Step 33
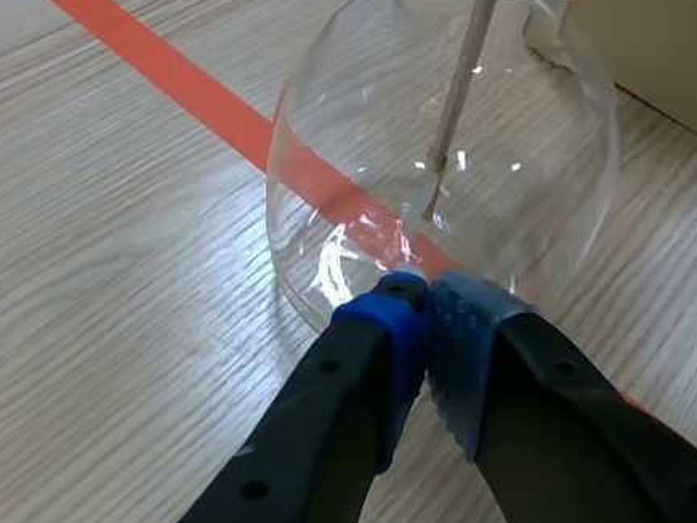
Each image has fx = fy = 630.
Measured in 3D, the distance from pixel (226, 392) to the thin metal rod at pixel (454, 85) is 11.0 centimetres.
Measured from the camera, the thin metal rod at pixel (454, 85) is 12.6 centimetres away.
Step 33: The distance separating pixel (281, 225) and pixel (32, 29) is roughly 18.1 centimetres.
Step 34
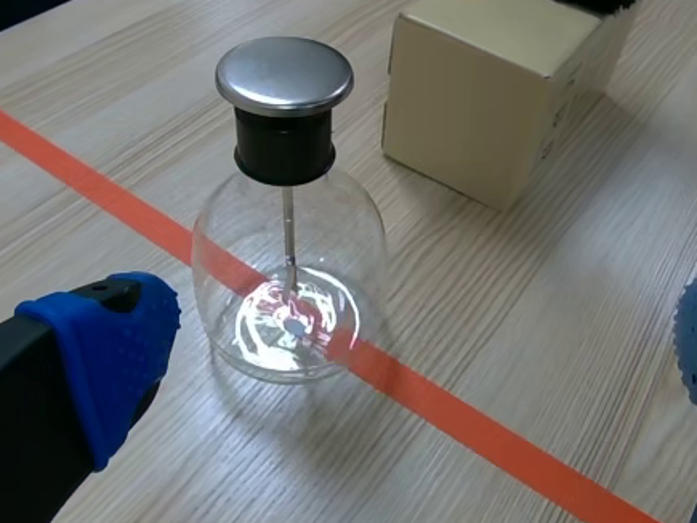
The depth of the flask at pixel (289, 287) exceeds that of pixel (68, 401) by 18.4 centimetres.
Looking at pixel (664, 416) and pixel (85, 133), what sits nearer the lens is pixel (664, 416).
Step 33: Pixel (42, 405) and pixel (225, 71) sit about 15.0 centimetres from each other.
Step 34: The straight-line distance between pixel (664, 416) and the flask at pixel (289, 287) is 20.0 centimetres.
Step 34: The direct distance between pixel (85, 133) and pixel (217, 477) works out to 27.2 centimetres.
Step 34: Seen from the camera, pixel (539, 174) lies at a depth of 42.7 centimetres.
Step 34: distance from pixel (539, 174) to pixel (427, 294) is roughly 13.5 centimetres
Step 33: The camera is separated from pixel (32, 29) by 27.0 centimetres.
